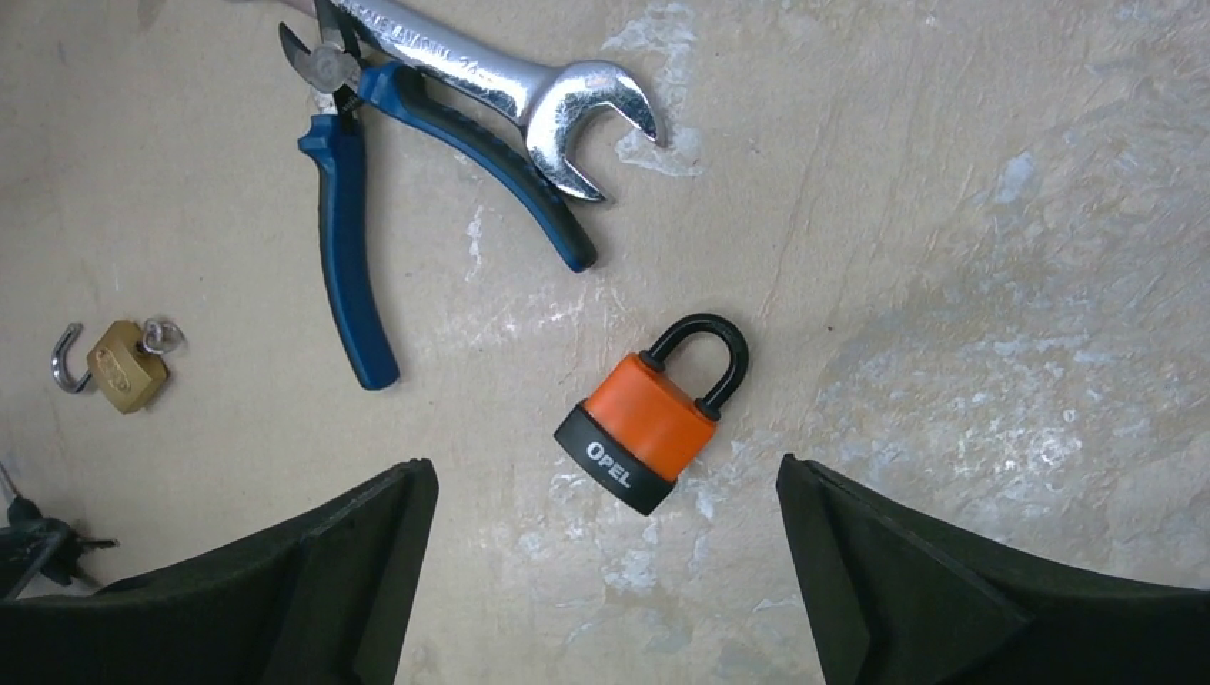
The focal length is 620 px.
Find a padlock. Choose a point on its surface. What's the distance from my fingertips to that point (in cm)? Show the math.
Where the fingertips would meet: pixel (608, 461), depth ≈ 14.8 cm
Padlock: pixel (637, 431), depth ≈ 21.6 cm
Ahead = object depth - fingertip depth = 21.6 - 14.8 = 6.8 cm
Right of the fingertips ≈ 0.9 cm
Down from the fingertips ≈ 0.2 cm
Distance = √(ahead² + right² + down²) = √(6.8² + 0.9² + 0.2²) = 6.9 cm
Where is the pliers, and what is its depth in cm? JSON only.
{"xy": [350, 84], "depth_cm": 23.3}
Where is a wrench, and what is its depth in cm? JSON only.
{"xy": [548, 99], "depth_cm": 22.1}
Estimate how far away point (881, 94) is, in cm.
19.8
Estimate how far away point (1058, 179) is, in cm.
18.7
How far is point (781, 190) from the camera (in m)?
0.211
